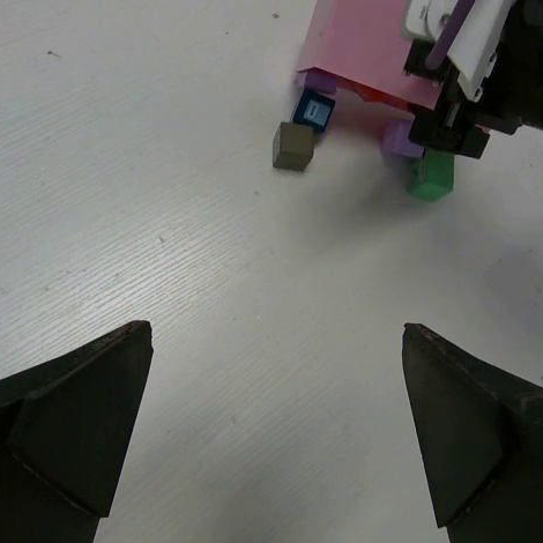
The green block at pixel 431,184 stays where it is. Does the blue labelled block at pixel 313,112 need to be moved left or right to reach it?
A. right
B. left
A.

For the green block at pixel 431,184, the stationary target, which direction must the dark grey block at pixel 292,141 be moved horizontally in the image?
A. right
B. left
A.

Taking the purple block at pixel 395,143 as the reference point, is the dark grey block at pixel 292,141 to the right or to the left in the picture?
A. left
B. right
A.

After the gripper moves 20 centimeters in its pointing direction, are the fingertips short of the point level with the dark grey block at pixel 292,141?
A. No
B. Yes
B.

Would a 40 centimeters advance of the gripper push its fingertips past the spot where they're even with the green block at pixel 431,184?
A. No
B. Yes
B.

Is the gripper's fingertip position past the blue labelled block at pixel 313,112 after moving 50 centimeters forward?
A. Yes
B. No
A.

